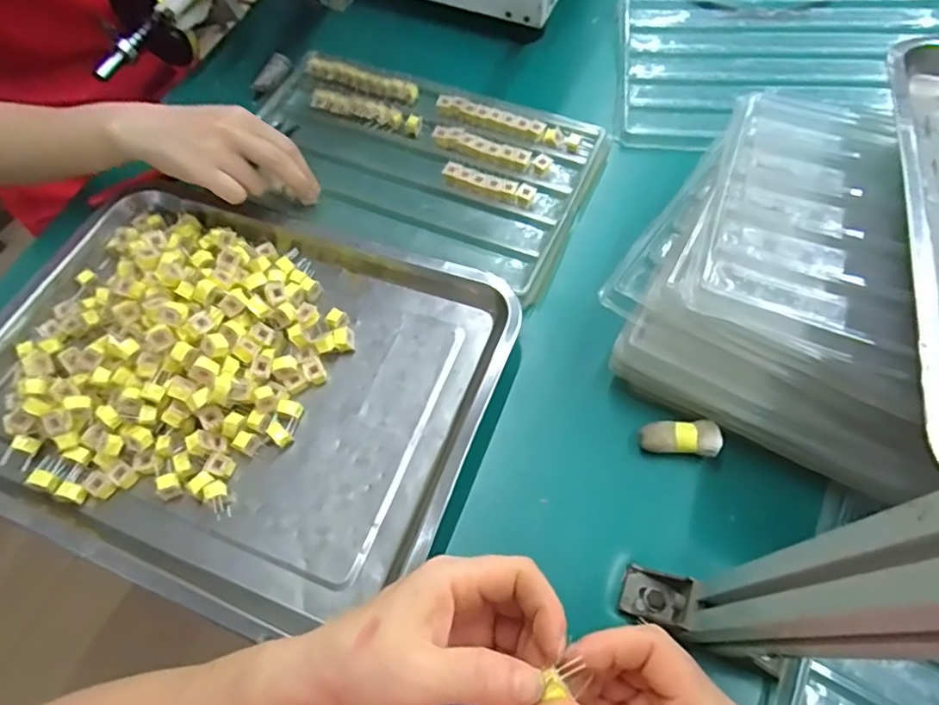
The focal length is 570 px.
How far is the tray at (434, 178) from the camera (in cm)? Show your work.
Edge pixels: (264, 102), (574, 222)
Real span ≈ 30.6 cm
Span in the image = √((574 - 264)² + (222 - 102)²) = 332 px
Depth = focal length × real span / span in the image = 570 × 30.6 / 332 = 52.5 cm
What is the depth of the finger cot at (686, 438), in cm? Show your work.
Edge pixels: (638, 433), (723, 439)
Real span ≈ 5.8 cm
Span in the image = √((723 - 638)² + (439 - 433)²) = 85 px
Depth = focal length × real span / span in the image = 570 × 5.8 / 85 = 38.9 cm
